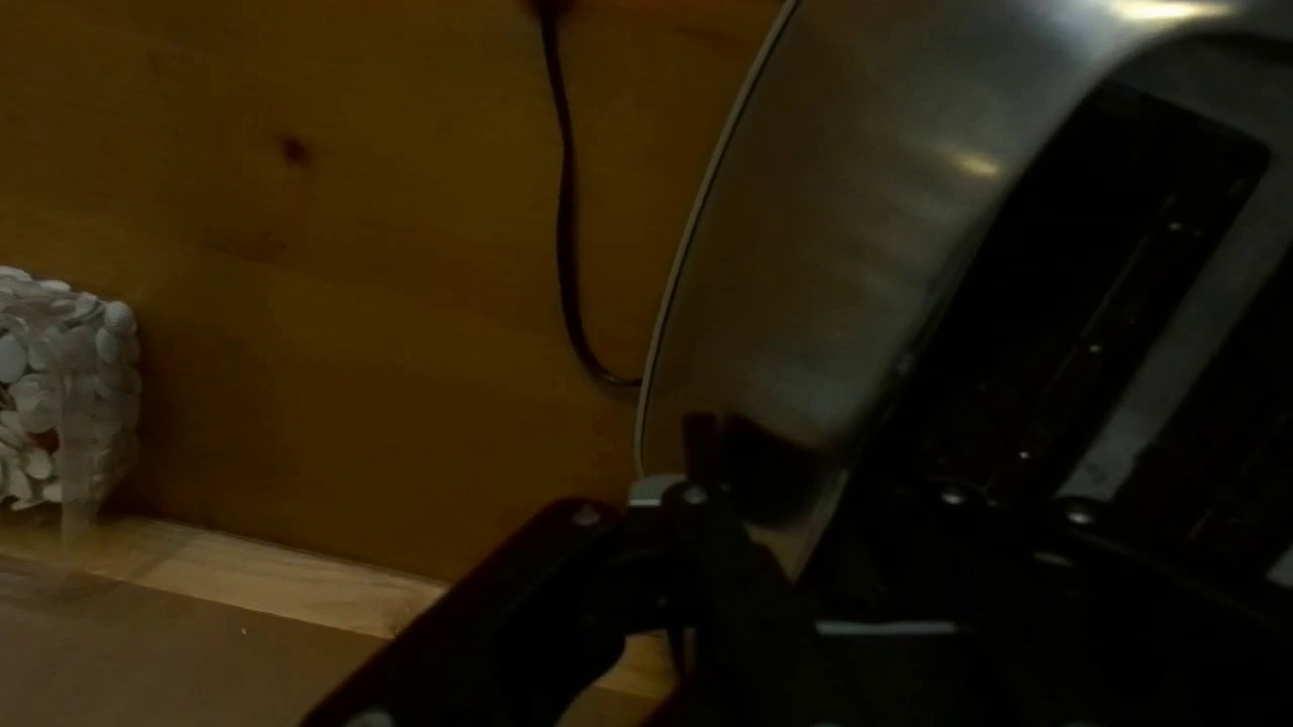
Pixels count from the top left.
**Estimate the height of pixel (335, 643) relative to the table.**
Its height is 0.053 m.

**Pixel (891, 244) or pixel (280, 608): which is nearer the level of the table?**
Pixel (280, 608) is lower.

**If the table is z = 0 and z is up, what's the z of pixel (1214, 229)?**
Its height is 0.167 m.

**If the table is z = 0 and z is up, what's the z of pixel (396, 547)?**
It's 0.000 m up.

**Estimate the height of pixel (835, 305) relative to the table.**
It's 0.166 m up.

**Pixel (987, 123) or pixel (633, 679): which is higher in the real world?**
It's pixel (987, 123).

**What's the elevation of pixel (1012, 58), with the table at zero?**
It's 0.169 m up.

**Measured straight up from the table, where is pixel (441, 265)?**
It's 0.000 m up.

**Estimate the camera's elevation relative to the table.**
The camera is at 0.304 m.

